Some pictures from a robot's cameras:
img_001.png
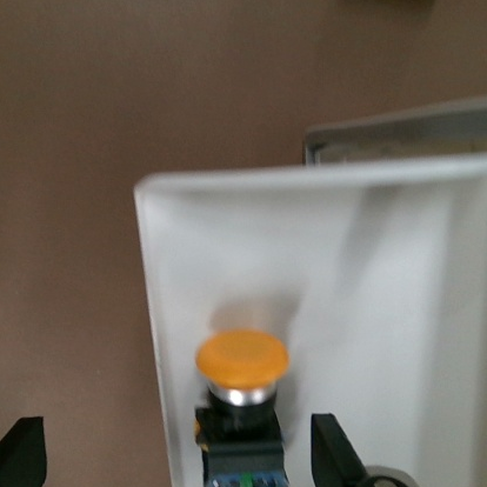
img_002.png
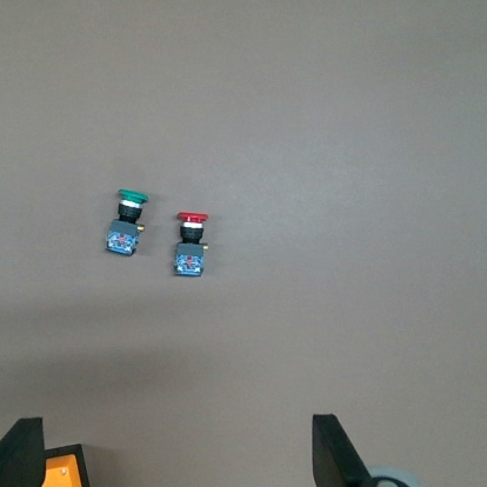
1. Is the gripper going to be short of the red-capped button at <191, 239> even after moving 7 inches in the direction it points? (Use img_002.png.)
Yes.
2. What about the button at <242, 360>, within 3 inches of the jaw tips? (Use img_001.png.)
Yes.
